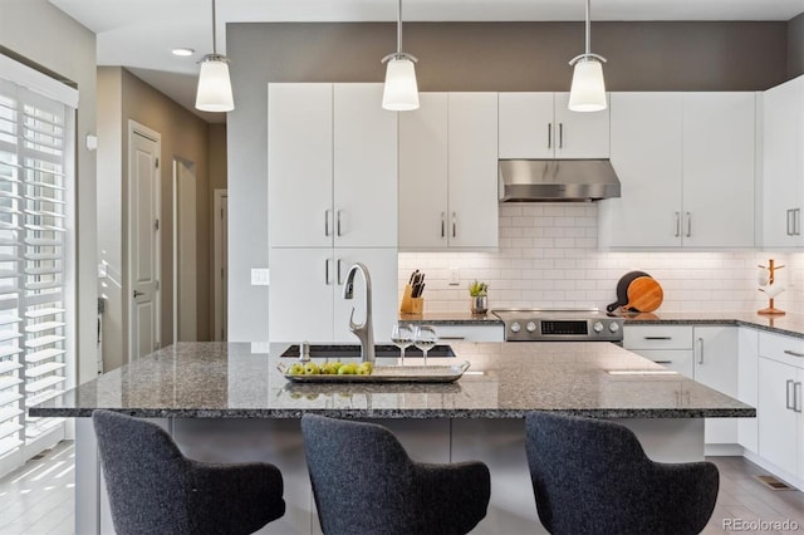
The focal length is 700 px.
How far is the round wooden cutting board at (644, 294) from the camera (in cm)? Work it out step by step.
Edge pixels: (626, 294), (663, 295)
True size ≈ 24.9 cm
Apparent size = √((663 - 626)² + (295 - 294)²) = 37 px
Depth = focal length · true size / apparent size = 700 · 24.9 / 37 = 471.1 cm
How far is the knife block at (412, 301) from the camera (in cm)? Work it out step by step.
Edge pixels: (409, 284), (409, 315)
True size ≈ 20.8 cm
Apparent size = 315 - 284 = 31 px
Depth = focal length · true size / apparent size = 700 · 20.8 / 31 = 469.7 cm
